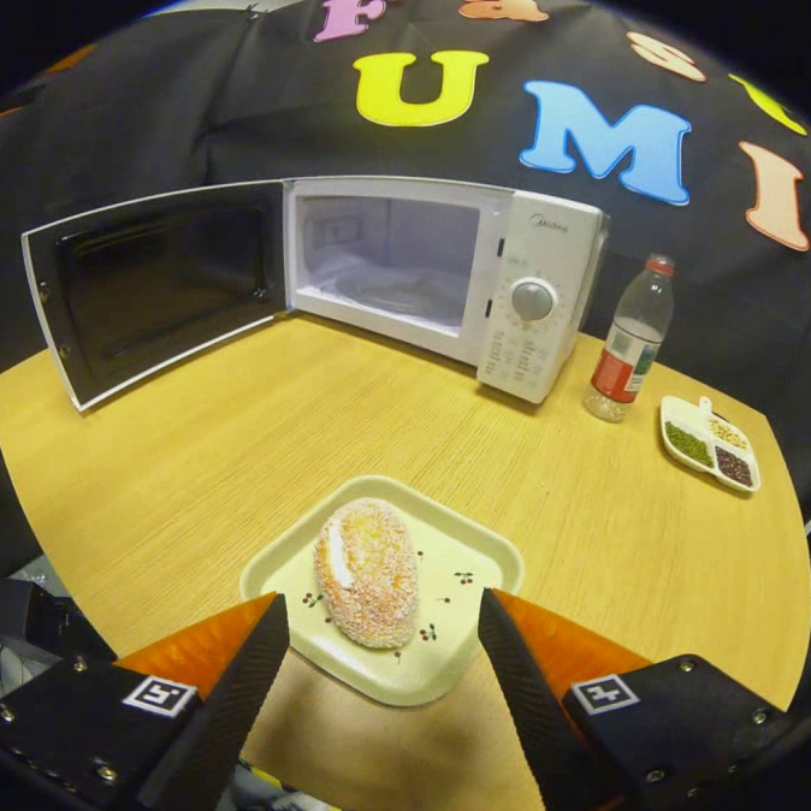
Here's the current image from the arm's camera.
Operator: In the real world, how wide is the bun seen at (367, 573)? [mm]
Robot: 57 millimetres
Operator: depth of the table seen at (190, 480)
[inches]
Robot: 11.3 inches
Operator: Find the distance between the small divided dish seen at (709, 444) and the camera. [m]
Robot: 0.345 metres
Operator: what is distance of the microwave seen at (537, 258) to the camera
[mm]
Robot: 286 millimetres
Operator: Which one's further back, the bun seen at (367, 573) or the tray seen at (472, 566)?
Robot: the tray
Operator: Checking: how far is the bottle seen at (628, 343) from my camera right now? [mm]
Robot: 338 millimetres
